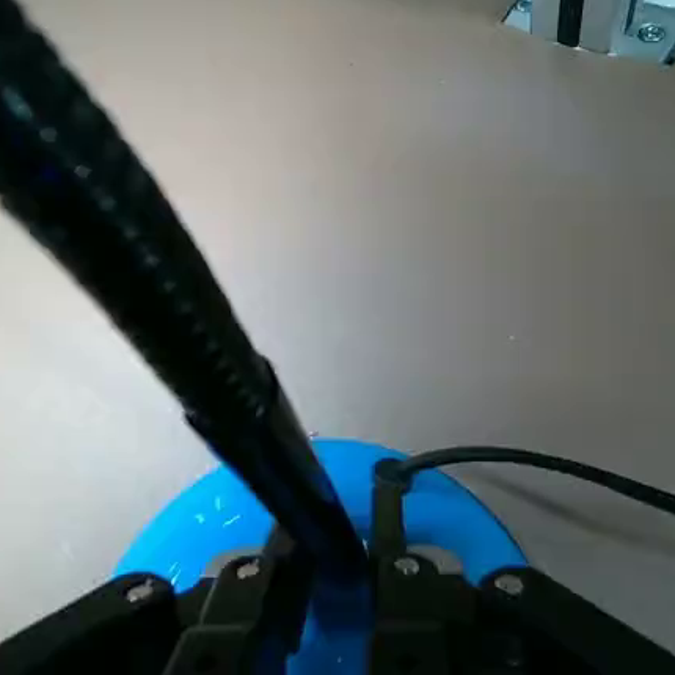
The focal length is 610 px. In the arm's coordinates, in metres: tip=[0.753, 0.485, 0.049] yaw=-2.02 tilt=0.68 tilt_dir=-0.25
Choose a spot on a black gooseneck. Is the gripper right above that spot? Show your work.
Black gooseneck: pixel (83, 220)
Spot straight below the gripper: (350, 513)
Error right in the picture ≈ 0.007 m (measured parallel to the ground, though from here the point appears left of the landing spot)
Error up in the picture ≈ -0.005 m (measured parallel to the ground, though from here the point appears above the landing spot)
Picture right, in the arm's axes = (cos(yaw), sin(yaw)) = (cos(-2.02), sin(-2.02)) = (-0.434, -0.901)
Picture up, in the arm's axes = (-sin(yaw), cos(yaw)) = (0.901, -0.434)
Move = error right × picture right + error up × picture up = 0.007 × (-0.434, -0.901) + (-0.005) × (0.901, -0.434) = (-0.008, -0.004) m
New position = tip + move = (0.753, 0.485) + (-0.008, -0.004) = (0.745, 0.481) m
Distance to move = √((-0.008)² + (-0.004)²) = 0.009 m
Lined up (within 0.02 m)? 0.009 < 0.02, so yes
